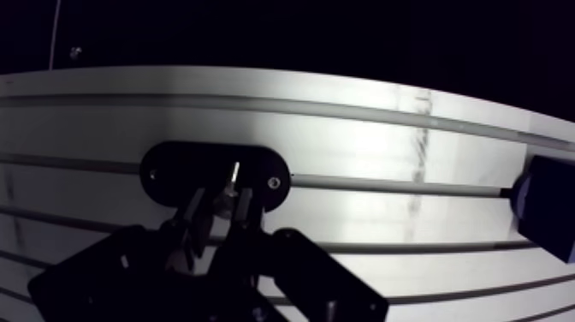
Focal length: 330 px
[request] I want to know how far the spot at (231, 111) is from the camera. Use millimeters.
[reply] 215
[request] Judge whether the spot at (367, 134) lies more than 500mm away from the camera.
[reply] no
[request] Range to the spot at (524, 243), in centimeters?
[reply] 25.2
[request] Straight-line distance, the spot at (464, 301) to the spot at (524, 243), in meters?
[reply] 0.083
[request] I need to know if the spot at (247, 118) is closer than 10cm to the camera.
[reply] no
